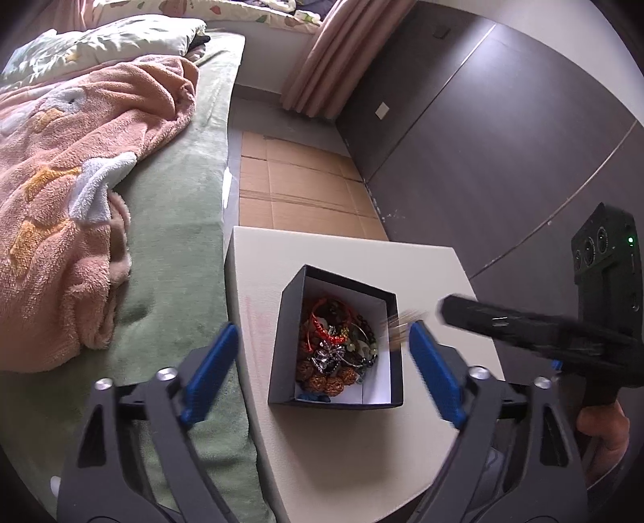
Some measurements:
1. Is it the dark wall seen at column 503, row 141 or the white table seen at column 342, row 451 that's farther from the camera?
The dark wall.
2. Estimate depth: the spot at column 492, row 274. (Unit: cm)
69.8 centimeters.
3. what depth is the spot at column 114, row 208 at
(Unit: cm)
17.4 centimeters.
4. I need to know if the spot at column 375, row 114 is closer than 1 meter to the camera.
No.
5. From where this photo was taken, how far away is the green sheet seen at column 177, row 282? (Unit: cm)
21.0 centimeters.
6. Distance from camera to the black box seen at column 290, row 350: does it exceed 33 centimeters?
No.
